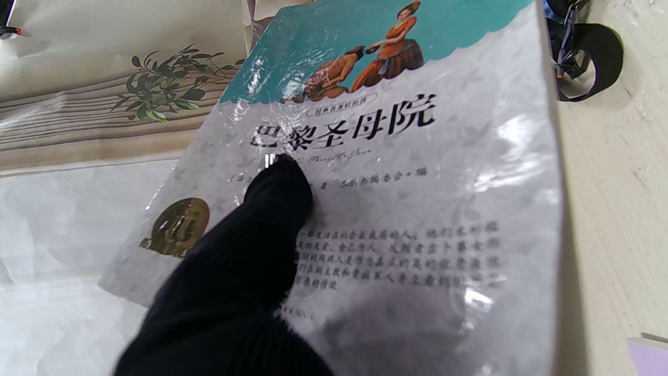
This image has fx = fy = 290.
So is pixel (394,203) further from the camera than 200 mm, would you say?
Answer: No
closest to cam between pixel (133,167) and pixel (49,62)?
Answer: Pixel (133,167)
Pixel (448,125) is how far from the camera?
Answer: Approximately 104 mm
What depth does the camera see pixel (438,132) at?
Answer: Approximately 104 mm
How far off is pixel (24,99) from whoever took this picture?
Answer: Approximately 784 mm
